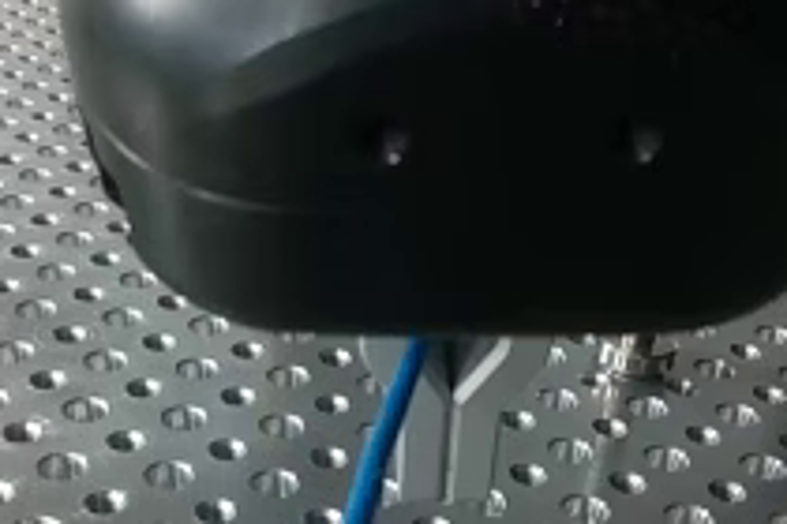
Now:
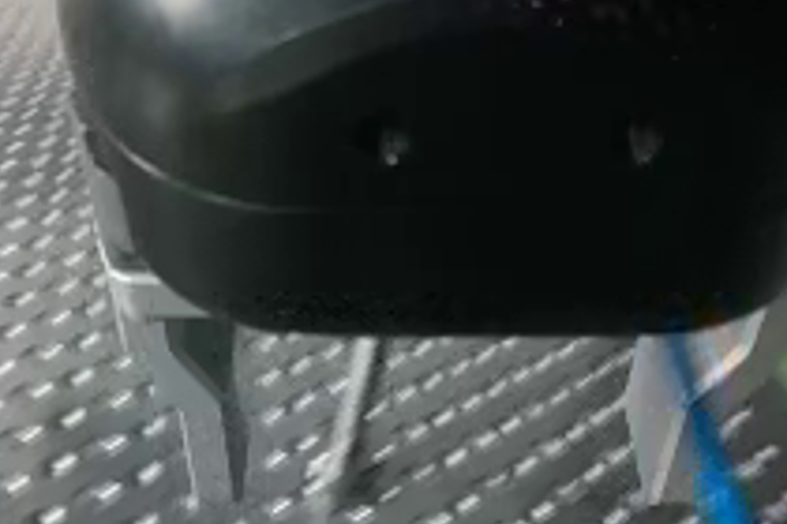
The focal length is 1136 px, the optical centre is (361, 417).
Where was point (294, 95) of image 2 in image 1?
on the gripper
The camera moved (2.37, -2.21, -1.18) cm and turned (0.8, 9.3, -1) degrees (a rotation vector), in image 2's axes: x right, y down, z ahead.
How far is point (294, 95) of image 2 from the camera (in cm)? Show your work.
Match in image 1: it moves with the camera, so can't triangulate
Depth ≈ 7.7 cm
